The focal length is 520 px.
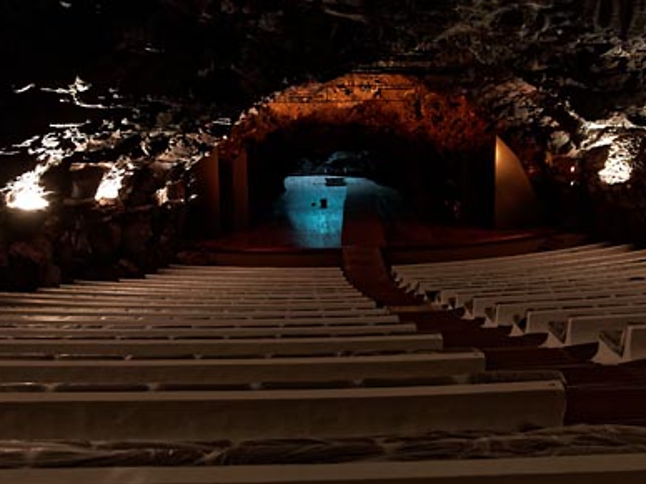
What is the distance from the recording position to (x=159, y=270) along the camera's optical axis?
35.3 ft

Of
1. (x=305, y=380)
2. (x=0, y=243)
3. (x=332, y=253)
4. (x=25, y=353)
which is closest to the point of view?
(x=305, y=380)

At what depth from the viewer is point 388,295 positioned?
28.0 ft

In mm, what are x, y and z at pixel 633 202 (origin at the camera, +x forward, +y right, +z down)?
(10671, 6596, -853)

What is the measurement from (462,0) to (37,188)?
6740mm

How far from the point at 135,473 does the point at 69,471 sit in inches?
7.1

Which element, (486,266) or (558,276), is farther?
(486,266)

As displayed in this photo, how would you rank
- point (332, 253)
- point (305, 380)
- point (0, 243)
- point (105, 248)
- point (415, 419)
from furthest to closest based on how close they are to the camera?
point (332, 253) → point (105, 248) → point (0, 243) → point (305, 380) → point (415, 419)

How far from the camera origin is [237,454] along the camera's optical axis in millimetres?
1588

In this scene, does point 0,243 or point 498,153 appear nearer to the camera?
point 0,243

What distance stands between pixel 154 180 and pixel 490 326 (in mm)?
7252

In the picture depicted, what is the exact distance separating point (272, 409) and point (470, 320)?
12.9ft

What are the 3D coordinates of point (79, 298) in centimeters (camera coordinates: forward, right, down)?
(681, -313, 71)

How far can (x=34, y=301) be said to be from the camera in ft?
21.3

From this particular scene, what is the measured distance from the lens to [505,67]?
29.0ft

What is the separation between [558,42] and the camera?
777 cm

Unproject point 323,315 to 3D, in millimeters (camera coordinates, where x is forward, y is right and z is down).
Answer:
(5461, 15, 759)

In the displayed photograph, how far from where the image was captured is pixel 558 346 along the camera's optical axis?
3.72 meters

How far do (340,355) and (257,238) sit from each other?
455 inches

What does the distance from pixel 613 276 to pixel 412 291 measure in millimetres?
3059

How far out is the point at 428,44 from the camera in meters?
7.96

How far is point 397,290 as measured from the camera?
909cm

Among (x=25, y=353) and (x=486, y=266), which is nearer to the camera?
(x=25, y=353)
